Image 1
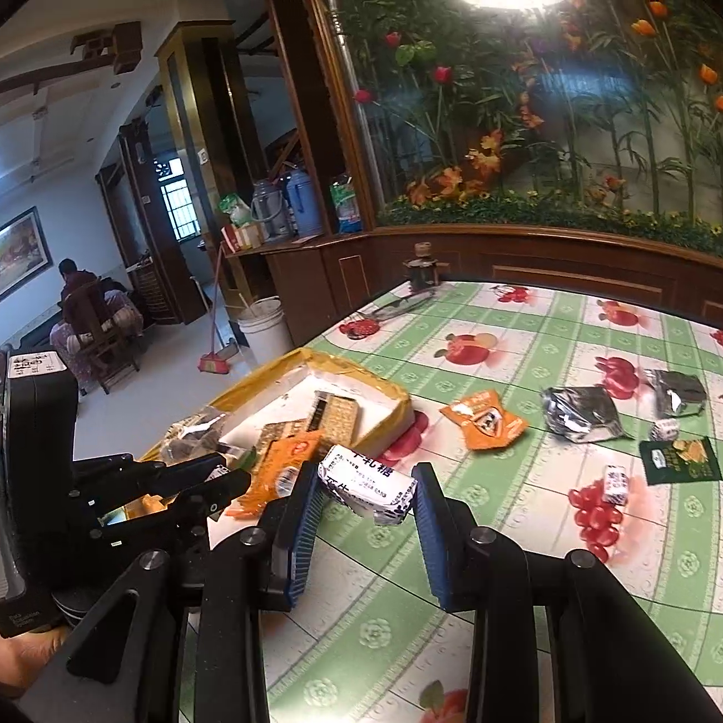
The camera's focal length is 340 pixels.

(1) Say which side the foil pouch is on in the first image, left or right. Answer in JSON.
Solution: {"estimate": "right"}
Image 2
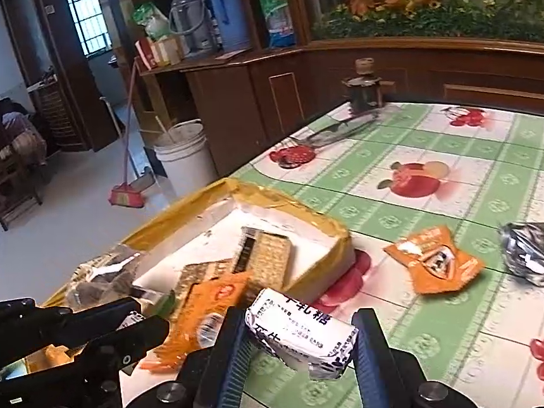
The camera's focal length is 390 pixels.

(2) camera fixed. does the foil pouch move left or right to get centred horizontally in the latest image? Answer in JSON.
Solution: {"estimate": "left"}
